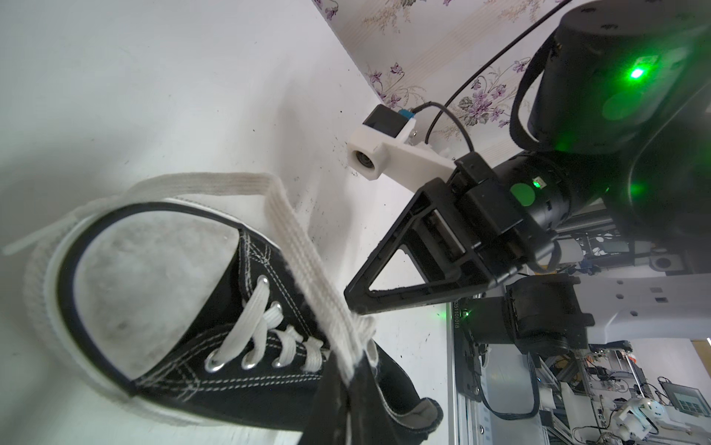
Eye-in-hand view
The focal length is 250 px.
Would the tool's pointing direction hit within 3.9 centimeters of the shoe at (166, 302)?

No.

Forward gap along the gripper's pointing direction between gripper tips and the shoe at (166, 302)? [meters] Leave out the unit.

0.010

